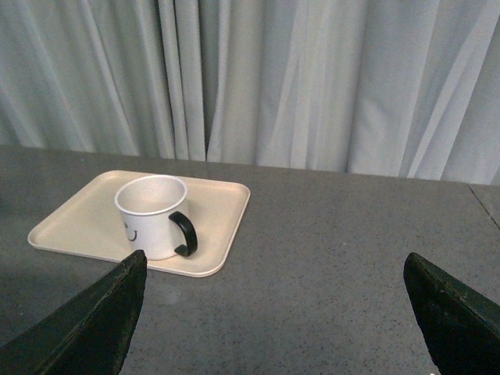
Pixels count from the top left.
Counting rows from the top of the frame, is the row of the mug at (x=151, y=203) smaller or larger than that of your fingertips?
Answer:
smaller
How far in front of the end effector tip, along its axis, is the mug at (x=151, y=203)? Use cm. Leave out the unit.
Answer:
31.5
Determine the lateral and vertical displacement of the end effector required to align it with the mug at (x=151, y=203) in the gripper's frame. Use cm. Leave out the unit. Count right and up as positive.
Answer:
-15.5, -17.7
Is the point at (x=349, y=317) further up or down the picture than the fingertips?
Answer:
down
